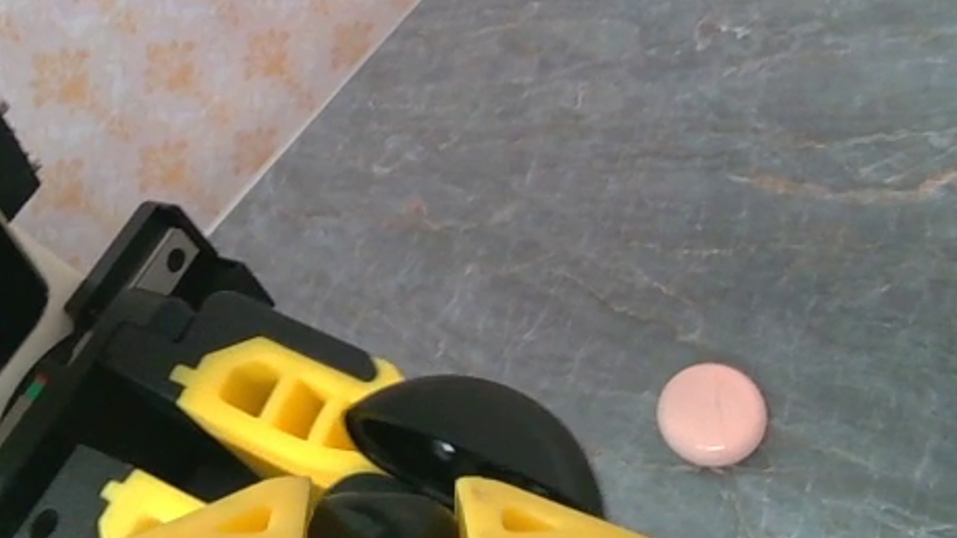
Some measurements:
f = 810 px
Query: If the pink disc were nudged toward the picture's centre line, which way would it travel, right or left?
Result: left
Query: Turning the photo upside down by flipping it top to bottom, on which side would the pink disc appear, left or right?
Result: right
